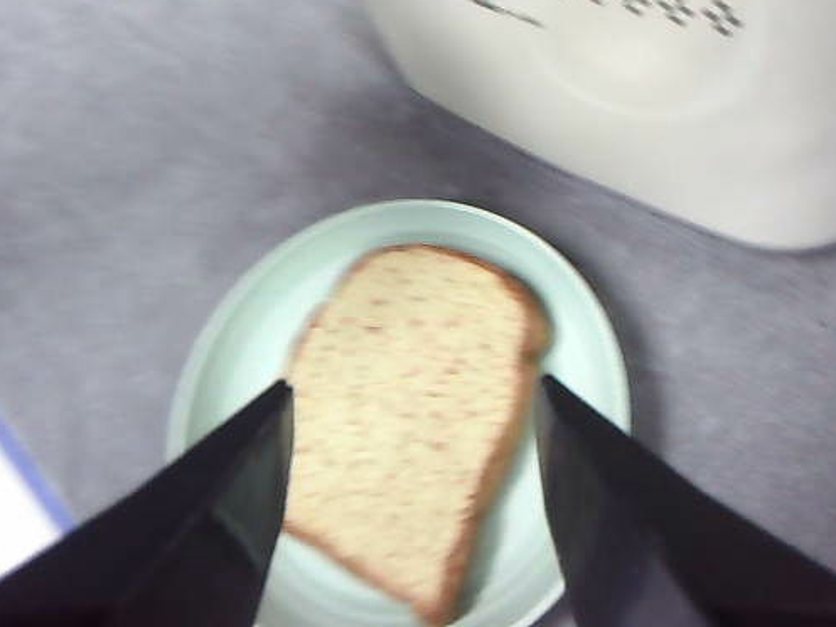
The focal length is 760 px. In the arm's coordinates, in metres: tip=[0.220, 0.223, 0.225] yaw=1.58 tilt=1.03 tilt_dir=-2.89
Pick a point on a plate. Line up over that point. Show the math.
Plate: at (245, 344)
Where the gripper would land: (612, 602)
Error right in the picture ≈ -0.156 m
Error up in the picture ≈ 0.117 m
Picture right, in the arm's axes = (cos(yaw), sin(yaw)) = (cos(1.58), sin(1.58)) = (-0.009, 1.000)
Picture up, in the arm's axes = (-sin(yaw), cos(yaw)) = (-1.000, -0.009)
Move = error right * picture right + error up * picture up = -0.156 * (-0.009, 1.000) + 0.117 * (-1.000, -0.009) = (-0.116, -0.157) m
Target = tip + move = (0.220, 0.223) + (-0.116, -0.157) = (0.104, 0.066) m
Length of the move = sqrt((-0.116)^2 + (-0.157)^2) = 0.195 m
Already lined up (within 0.02 m)? 0.195 >= 0.02, so no
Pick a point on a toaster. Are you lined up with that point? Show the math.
Toaster: at (683, 7)
Where the gripper would land: (612, 602)
Error right in the picture ≈ 0.062 m
Error up in the picture ≈ 0.127 m
Picture right, in the arm's axes = (cos(yaw), sin(yaw)) = (cos(1.58), sin(1.58)) = (-0.009, 1.000)
Picture up, in the arm's axes = (-sin(yaw), cos(yaw)) = (-1.000, -0.009)
Move = error right * picture right + error up * picture up = 0.062 * (-0.009, 1.000) + 0.127 * (-1.000, -0.009) = (-0.128, 0.061) m
Target = tip + move = (0.220, 0.223) + (-0.128, 0.061) = (0.092, 0.284) m
Length of the move = sqrt((-0.128)^2 + 0.061^2) = 0.142 m
Lined up (within 0.02 m)? 0.142 >= 0.02, so no
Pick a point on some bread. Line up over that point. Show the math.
Bread: at (413, 369)
Where the gripper would land: (612, 602)
Error right in the picture ≈ -0.068 m
Error up in the picture ≈ 0.091 m
Picture right, in the arm's axes = (cos(yaw), sin(yaw)) = (cos(1.58), sin(1.58)) = (-0.009, 1.000)
Picture up, in the arm's axes = (-sin(yaw), cos(yaw)) = (-1.000, -0.009)
Move = error right * picture right + error up * picture up = -0.068 * (-0.009, 1.000) + 0.091 * (-1.000, -0.009) = (-0.090, -0.069) m
Target = tip + move = (0.220, 0.223) + (-0.090, -0.069) = (0.130, 0.154) m
Length of the move = sqrt((-0.090)^2 + (-0.069)^2) = 0.113 m
Already lined up (within 0.02 m)? 0.113 >= 0.02, so no
